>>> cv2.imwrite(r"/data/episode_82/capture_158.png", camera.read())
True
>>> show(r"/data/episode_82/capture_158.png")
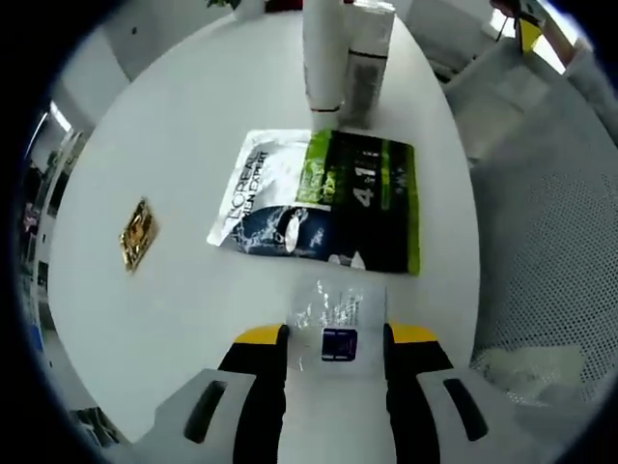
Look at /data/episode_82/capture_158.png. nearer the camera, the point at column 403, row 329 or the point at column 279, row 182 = The point at column 403, row 329.
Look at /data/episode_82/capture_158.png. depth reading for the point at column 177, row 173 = 16.7 centimetres.
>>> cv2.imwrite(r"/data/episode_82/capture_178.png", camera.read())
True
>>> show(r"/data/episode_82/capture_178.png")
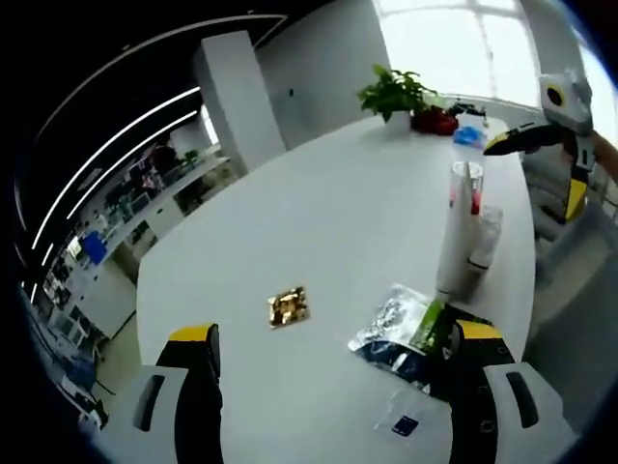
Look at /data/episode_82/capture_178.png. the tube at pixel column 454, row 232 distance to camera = 16.0 centimetres.
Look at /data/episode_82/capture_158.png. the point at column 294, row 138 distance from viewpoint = 17.0 centimetres.
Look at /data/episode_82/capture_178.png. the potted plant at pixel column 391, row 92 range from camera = 76.5 centimetres.
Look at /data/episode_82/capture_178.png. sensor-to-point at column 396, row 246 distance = 34.5 centimetres.
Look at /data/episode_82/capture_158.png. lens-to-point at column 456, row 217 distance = 15.0 centimetres.
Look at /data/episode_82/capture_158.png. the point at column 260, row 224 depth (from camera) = 14.8 centimetres.
